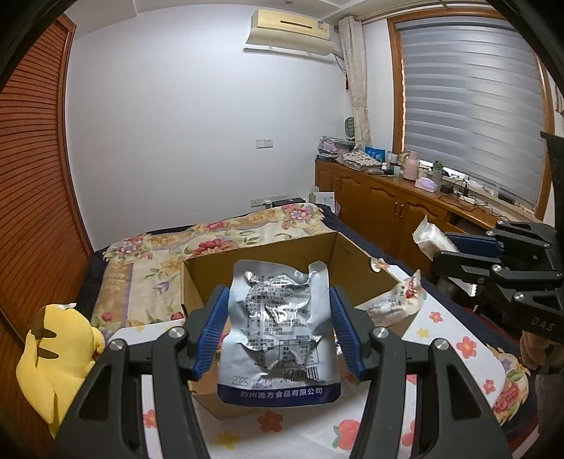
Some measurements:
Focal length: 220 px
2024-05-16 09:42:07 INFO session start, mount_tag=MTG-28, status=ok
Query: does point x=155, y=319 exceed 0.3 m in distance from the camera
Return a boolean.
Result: true
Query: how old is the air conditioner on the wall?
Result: can't tell from the photo
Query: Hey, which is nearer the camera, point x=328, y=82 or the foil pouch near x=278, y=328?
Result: foil pouch near x=278, y=328
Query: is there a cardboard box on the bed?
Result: yes, there is
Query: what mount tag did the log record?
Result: The log recorded mount tag MTG-28.
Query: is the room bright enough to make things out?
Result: yes, it's well lit
